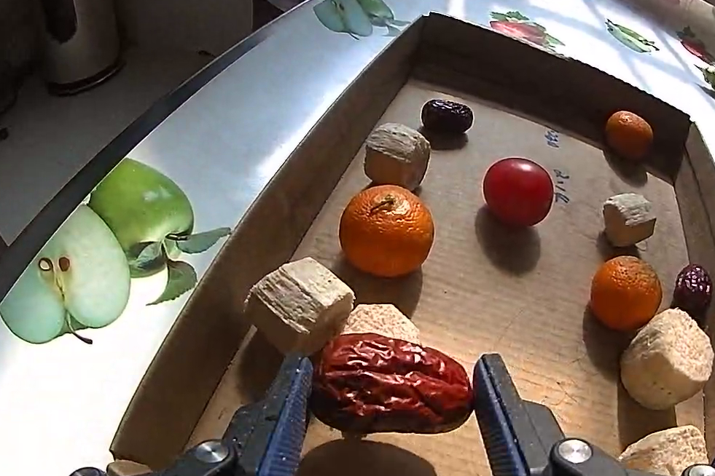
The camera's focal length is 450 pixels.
Prompt: Estimate the actual length of the wrinkled red date.
a: 4 cm
b: 8 cm
c: 17 cm
d: 34 cm
Response: a: 4 cm

Prompt: Give me the depth of the wrinkled red date.
a: 22 cm
b: 11 cm
c: 5 cm
d: 2 cm
Response: b: 11 cm

